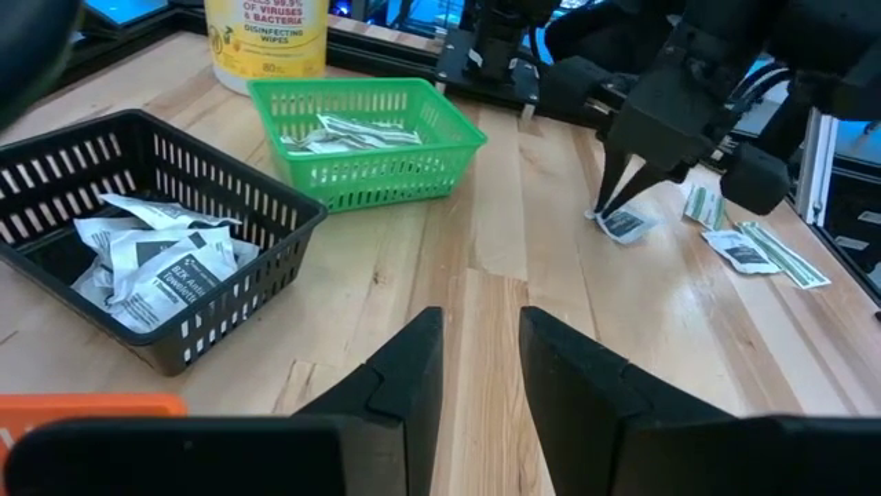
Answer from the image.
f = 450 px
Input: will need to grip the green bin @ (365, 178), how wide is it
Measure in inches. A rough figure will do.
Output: 6
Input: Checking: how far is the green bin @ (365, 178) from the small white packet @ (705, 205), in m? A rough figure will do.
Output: 0.35
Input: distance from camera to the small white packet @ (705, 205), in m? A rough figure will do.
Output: 0.46
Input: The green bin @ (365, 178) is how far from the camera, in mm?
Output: 315
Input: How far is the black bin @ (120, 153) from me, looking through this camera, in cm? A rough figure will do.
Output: 28
